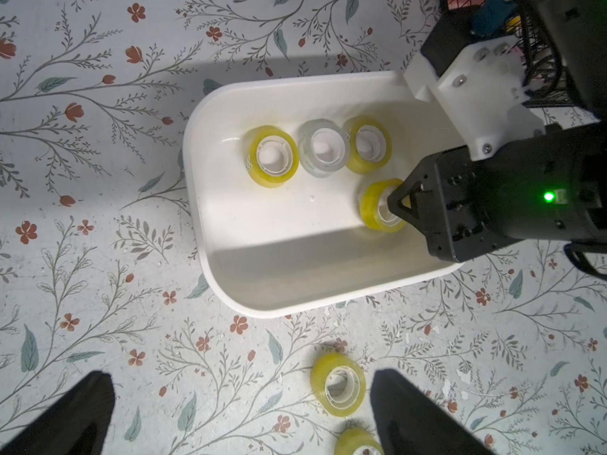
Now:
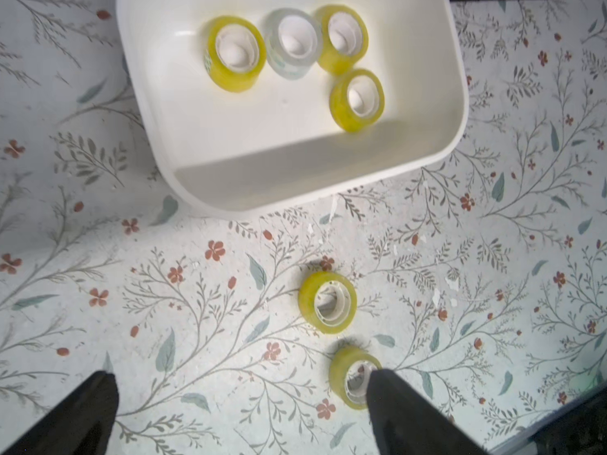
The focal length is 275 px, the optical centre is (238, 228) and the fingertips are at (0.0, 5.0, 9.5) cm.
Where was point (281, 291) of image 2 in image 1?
[295, 368]
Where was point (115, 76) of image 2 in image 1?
[171, 171]
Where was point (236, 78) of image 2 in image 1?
[271, 180]
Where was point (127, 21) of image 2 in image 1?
[189, 136]
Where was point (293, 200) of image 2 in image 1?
[308, 305]
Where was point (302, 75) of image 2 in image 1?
[329, 175]
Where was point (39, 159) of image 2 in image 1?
[104, 237]
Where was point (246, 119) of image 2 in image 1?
[276, 211]
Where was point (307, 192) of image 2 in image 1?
[322, 298]
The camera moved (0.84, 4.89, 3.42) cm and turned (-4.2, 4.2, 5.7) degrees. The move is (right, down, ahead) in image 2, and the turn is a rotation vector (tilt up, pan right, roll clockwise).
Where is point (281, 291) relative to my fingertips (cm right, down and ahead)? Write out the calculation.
In image 1: (295, 368)
Lens distortion: small, but non-square pixels can throw off triangulation
Depth by eye ~ 24.2 cm
Right of the camera ~ 3.7 cm
Down from the camera ~ 5.2 cm
From the fingertips = (right, down, depth) - fingertips = (3.7, 5.2, 24.2) - (0.0, 5.0, 9.5) = (3.7, 0.2, 14.7) cm
Is that point where the fingertips would close? no
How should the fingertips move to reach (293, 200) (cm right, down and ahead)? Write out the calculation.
In image 1: (308, 305)
Lens distortion: small, but non-square pixels can throw off triangulation
Depth by eye ~ 17.5 cm
Right of the camera ~ 3.5 cm
Down from the camera ~ -1.6 cm
From the fingertips = (right, down, depth) - fingertips = (3.5, -1.6, 17.5) - (0.0, 5.0, 9.5) = (3.5, -6.6, 8.0) cm
Is that point where the fingertips would close? no
